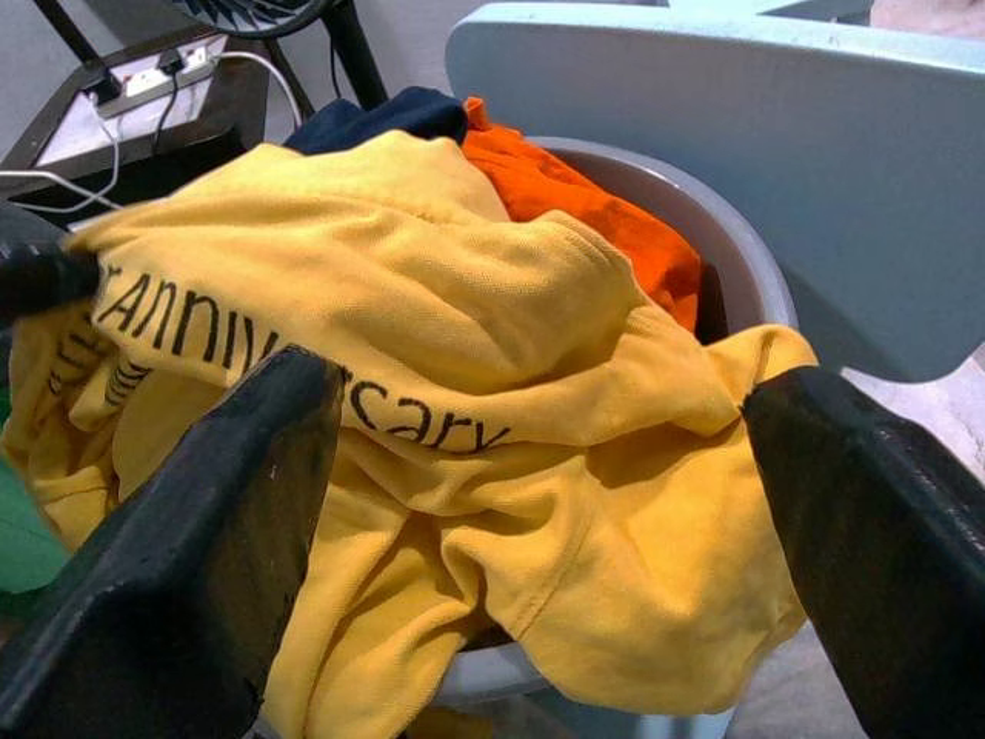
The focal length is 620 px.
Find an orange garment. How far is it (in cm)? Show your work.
Location: (534, 183)
Edges: (467, 139), (698, 295)
Size in pixels = √((698 - 467)² + (295 - 139)²) = 279 px
Physical size ≈ 15.3 cm
Distance = focal length × physical size / size in pixels = 620 × 15.3 / 279 = 34.0 cm
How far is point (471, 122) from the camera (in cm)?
37.9
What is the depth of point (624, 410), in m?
0.229
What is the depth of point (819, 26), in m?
0.303
